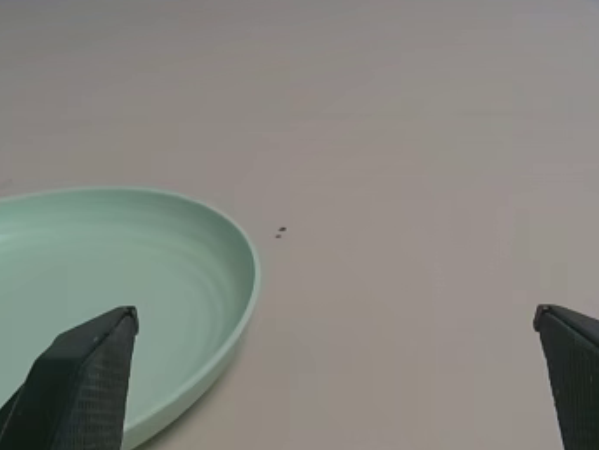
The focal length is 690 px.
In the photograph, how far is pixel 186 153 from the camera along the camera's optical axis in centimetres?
39.8

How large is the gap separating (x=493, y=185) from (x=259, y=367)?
0.533ft

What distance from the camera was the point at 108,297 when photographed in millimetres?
274

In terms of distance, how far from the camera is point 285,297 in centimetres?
26.7

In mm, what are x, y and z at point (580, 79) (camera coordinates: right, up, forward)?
(178, 91, 445)

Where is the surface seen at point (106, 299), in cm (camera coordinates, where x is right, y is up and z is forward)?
(-7.8, -3.0, 27.3)

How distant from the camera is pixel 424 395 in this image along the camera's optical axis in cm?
21.7

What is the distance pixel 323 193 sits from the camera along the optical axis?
0.340m

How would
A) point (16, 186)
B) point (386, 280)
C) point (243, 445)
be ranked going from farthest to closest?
point (16, 186)
point (386, 280)
point (243, 445)

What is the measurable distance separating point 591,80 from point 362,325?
0.926 feet

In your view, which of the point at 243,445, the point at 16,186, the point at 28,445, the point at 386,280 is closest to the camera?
the point at 28,445

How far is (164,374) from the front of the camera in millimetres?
231

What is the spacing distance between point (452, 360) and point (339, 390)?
4.0 centimetres

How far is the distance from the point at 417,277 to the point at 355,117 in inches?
6.80

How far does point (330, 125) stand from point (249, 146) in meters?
0.052

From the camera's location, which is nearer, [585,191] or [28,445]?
[28,445]

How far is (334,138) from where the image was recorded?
15.68 inches

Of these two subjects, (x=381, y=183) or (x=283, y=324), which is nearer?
(x=283, y=324)

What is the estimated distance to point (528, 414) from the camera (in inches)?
8.14

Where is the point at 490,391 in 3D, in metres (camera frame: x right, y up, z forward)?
(0.061, -0.053, 0.216)

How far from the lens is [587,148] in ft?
1.180

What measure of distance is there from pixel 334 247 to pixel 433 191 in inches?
2.60

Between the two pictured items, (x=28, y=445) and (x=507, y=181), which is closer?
(x=28, y=445)
